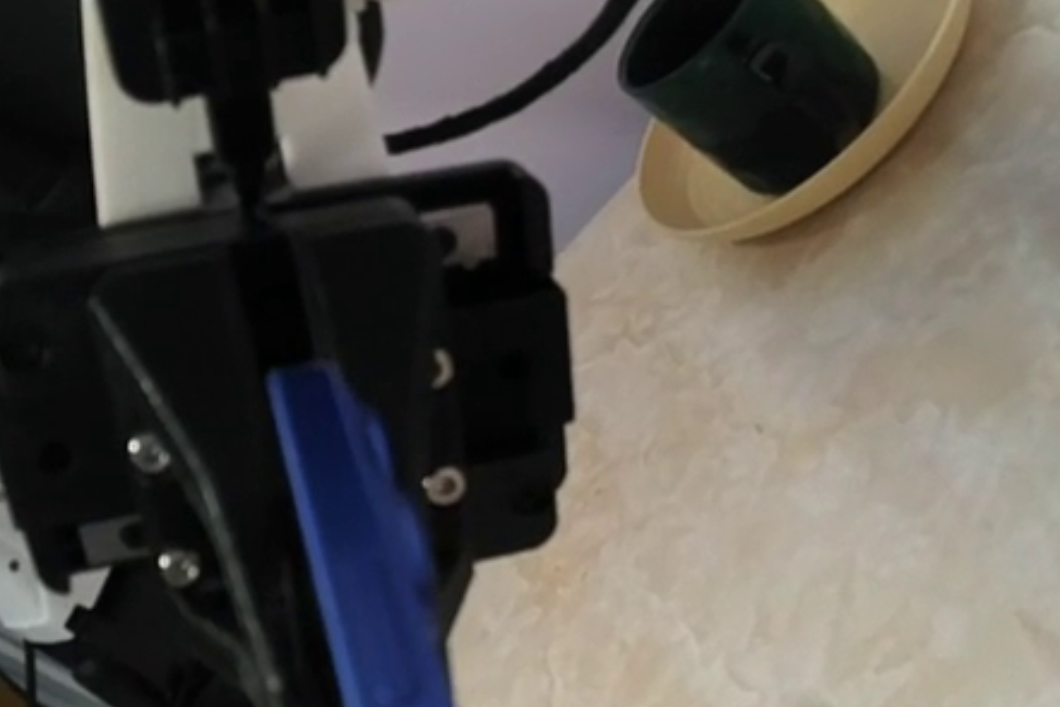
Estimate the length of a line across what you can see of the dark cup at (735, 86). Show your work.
Physical size ≈ 8.2 cm
Opposite edges: (684, 138), (820, 2)
Size in the image = √((820 − 684)² + (138 − 2)²) = 192 px
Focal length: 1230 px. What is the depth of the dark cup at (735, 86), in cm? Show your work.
Distance = focal length × physical size / size in the image = 1230 × 8.2 / 192 = 52.5 cm
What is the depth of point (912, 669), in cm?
34.8
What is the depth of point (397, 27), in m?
0.691
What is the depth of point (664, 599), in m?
0.462
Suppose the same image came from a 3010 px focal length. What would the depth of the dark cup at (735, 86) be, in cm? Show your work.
Distance = focal length × physical size / size in the image = 3010 × 8.2 / 192 = 128.6 cm
